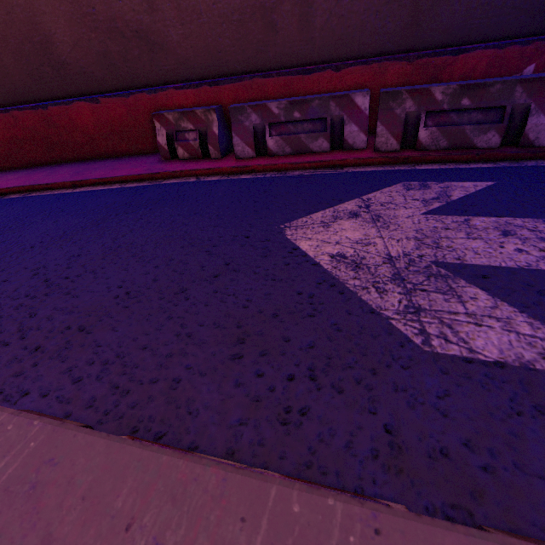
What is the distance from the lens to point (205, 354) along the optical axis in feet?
6.39

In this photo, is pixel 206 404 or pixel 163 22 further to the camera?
pixel 163 22

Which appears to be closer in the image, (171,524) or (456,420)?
(171,524)

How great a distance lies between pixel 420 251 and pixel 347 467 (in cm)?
202

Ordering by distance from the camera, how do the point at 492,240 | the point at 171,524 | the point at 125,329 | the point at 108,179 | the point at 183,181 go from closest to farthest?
the point at 171,524, the point at 125,329, the point at 492,240, the point at 183,181, the point at 108,179

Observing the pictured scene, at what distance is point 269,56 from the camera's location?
5.71 meters

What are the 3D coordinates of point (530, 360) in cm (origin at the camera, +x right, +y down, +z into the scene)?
(156, 53, 165)

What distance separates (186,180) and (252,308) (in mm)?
3776

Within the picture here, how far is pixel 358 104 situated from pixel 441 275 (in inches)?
148

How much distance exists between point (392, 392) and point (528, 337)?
1021mm

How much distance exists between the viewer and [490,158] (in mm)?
4180

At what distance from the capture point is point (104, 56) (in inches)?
236

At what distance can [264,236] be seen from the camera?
3.17 metres

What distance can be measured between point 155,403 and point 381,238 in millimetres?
2512

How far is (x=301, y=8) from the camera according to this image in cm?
519

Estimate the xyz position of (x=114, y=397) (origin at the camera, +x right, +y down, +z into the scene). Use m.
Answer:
(-1.02, 0.81, 1.76)

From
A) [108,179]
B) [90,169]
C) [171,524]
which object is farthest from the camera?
[90,169]

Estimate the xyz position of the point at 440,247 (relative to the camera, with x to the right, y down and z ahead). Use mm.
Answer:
(1624, -243, 2631)

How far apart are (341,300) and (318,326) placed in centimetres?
34

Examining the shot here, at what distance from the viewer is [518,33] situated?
15.8ft

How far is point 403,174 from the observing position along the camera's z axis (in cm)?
416

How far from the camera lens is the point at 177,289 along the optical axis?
258 cm

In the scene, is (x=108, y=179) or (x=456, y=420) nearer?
(x=456, y=420)
